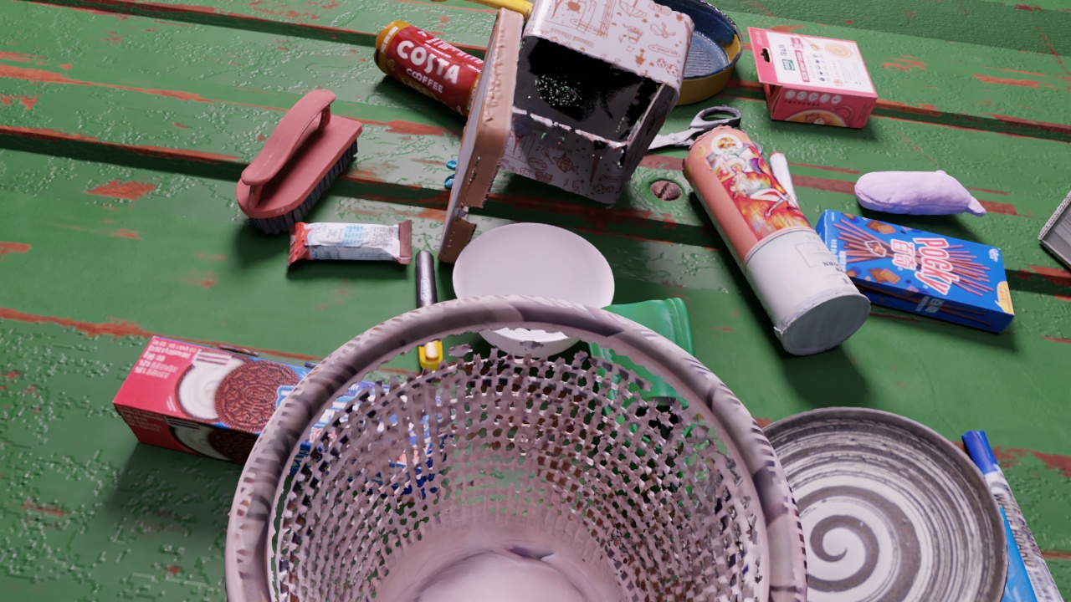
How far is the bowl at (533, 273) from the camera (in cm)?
58.2
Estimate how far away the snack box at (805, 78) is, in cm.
84.7
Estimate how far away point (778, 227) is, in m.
0.619
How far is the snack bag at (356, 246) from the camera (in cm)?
63.9
